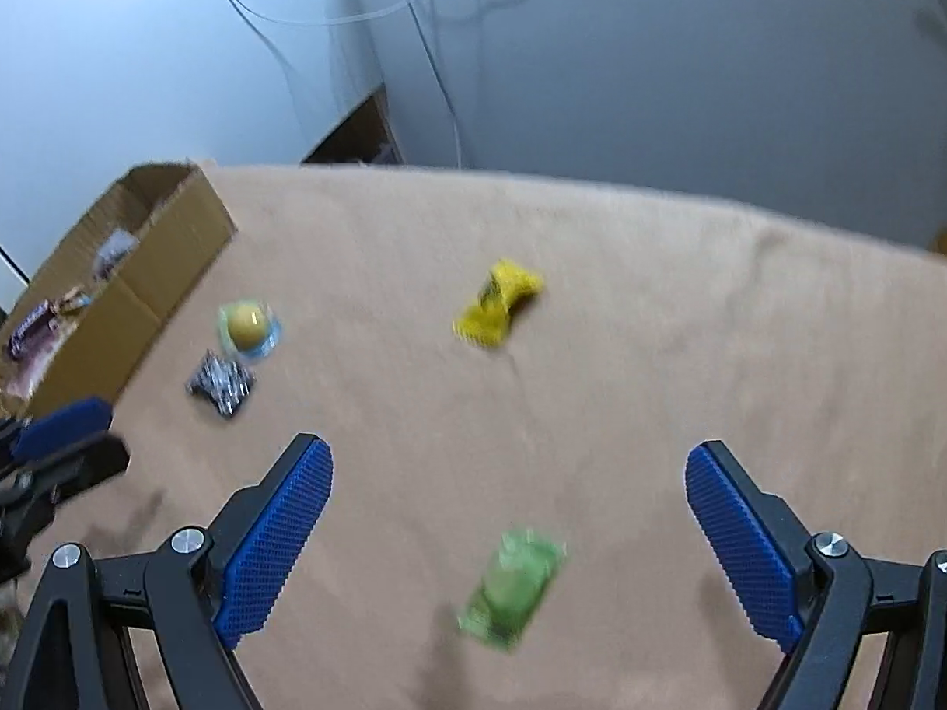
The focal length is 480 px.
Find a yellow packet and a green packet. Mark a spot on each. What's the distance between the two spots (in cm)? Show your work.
Yellow packet: at (497, 303), depth ≈ 22.9 cm
Green packet: at (514, 585), depth ≈ 15.7 cm
Gap across the image ≈ 10.5 cm
Depth gap = 22.9 - 15.7 = 7.2 cm
Distance = sqrt(gap across the image^2 + depth gap^2) = sqrt(10.5^2 + 7.2^2) = 12.7 cm
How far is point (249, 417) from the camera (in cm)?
22.4
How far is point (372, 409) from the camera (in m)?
0.217
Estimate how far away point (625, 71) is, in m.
0.576
